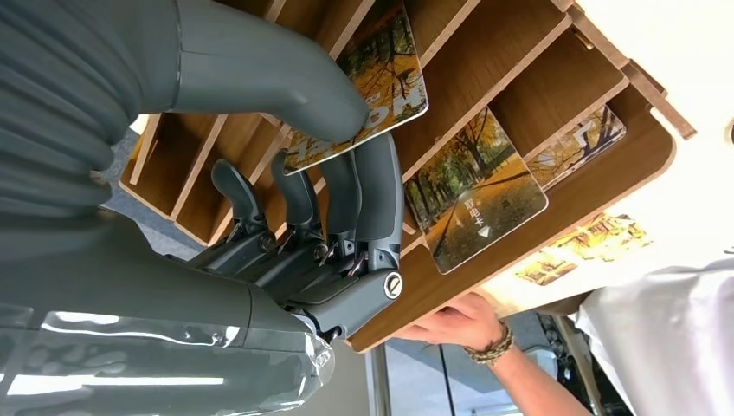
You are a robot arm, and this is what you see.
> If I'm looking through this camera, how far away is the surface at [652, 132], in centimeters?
~16.3cm
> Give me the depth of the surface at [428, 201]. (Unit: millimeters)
~211mm
